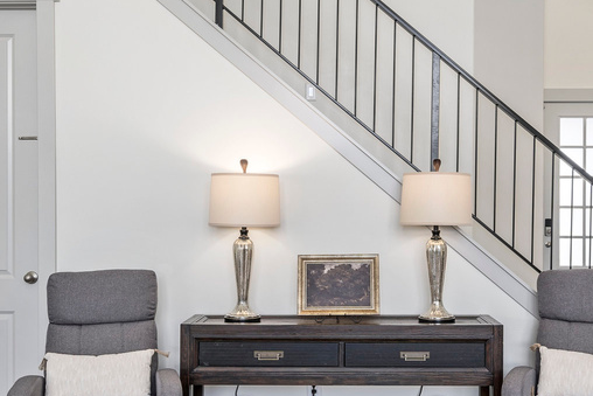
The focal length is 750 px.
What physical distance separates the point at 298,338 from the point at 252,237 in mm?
688

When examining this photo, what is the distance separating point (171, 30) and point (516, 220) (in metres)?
2.77

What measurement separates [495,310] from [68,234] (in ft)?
7.34

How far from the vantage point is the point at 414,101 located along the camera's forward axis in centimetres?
491

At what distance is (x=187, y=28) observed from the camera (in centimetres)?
389

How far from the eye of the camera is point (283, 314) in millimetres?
3848

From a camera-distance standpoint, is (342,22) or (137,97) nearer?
(137,97)

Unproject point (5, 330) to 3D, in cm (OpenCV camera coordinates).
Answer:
(-151, 69, 396)

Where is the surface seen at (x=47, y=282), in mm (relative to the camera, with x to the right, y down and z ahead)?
(-1191, 404, 3649)

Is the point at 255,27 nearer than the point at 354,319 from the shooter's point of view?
No

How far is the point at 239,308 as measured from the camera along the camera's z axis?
362 centimetres

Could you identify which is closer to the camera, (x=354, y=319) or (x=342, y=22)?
(x=354, y=319)

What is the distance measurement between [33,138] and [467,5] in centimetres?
282

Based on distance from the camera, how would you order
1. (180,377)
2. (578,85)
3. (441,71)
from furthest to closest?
1. (578,85)
2. (441,71)
3. (180,377)

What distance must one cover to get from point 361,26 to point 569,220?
142 inches

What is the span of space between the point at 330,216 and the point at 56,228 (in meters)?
1.41

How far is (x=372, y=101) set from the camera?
16.3 feet

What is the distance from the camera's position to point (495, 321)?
3.50 m

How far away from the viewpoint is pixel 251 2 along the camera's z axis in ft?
16.4

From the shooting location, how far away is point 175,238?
390 cm

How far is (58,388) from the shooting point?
3.22 meters

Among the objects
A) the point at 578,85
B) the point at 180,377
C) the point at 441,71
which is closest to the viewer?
the point at 180,377

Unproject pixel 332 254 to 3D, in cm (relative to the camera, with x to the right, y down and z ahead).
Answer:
(19, 29, 386)
